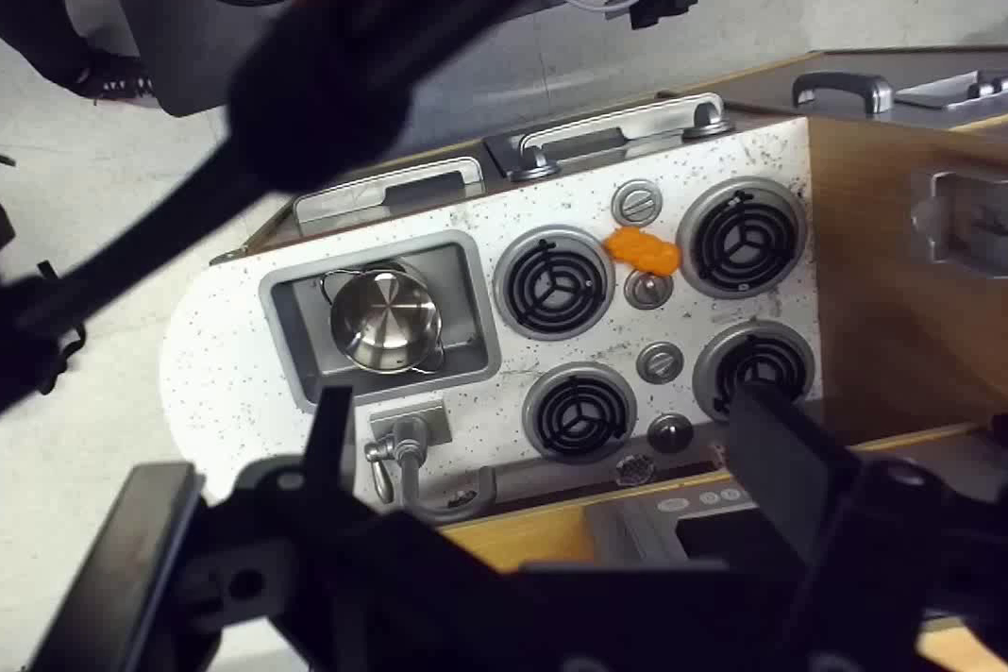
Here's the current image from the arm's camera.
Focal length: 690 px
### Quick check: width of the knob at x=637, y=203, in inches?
A gripper closing on the knob at x=637, y=203 needs an opening of about 2.1 in.

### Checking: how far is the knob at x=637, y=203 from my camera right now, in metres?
In this image, the depth of the knob at x=637, y=203 is roughly 0.736 m.

